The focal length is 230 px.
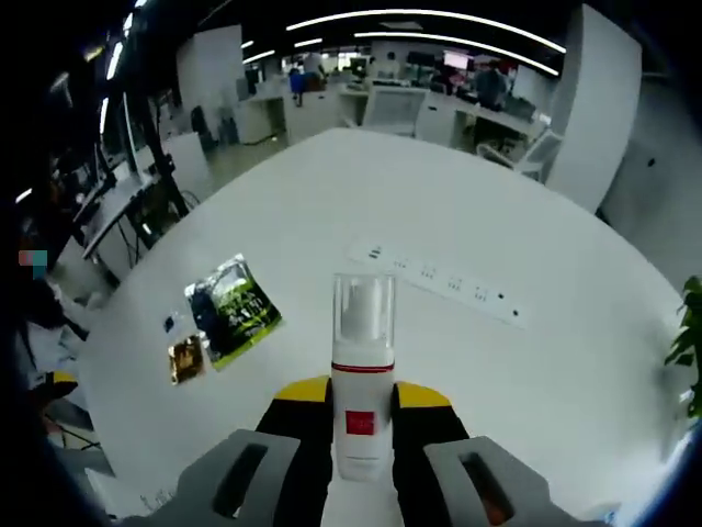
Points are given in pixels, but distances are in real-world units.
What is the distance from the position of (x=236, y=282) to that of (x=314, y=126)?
256.2 centimetres

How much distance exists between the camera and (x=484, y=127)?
8.289ft

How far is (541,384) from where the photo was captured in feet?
0.69

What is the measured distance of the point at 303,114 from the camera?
2147 millimetres

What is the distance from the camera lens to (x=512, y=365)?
235mm

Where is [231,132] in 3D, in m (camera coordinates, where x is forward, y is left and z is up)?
(2.808, 2.177, 2.304)

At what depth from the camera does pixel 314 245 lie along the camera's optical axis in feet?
1.20

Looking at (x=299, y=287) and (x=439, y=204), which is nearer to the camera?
(x=299, y=287)

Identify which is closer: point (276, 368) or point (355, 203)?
point (276, 368)

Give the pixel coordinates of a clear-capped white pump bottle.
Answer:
(360,379)

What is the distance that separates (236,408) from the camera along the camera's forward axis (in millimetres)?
202

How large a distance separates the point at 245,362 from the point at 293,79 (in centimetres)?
300.7

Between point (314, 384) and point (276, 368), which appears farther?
point (276, 368)

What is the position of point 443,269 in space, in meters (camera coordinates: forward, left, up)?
(0.334, -0.118, 0.006)

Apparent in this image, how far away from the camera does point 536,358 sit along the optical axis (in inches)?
9.30

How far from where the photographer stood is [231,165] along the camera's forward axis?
7.762 ft

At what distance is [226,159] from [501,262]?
347.3cm

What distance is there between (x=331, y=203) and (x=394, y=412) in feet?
1.36
